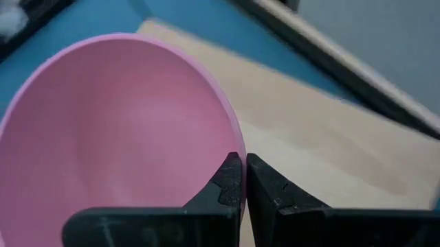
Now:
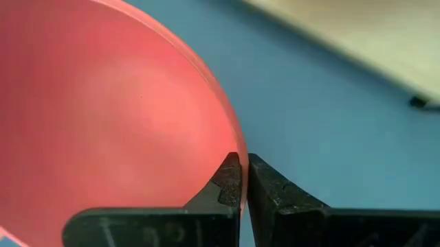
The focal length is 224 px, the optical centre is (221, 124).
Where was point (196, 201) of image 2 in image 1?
on the gripper
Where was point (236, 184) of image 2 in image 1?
on the gripper
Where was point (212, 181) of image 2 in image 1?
on the gripper
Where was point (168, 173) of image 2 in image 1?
out of view
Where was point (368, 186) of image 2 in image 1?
out of view
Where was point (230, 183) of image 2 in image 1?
on the gripper
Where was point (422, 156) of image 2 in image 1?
out of view
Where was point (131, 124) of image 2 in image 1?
out of view
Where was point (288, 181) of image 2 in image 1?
on the gripper
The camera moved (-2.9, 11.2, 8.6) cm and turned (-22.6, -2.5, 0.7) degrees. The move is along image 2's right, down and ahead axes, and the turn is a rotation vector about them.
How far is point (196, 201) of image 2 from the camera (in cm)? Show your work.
In image 1: it moves with the camera, so can't triangulate
Estimated depth ≈ 6.2 cm
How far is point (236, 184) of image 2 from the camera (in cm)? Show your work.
In image 1: it moves with the camera, so can't triangulate
Estimated depth ≈ 7.2 cm
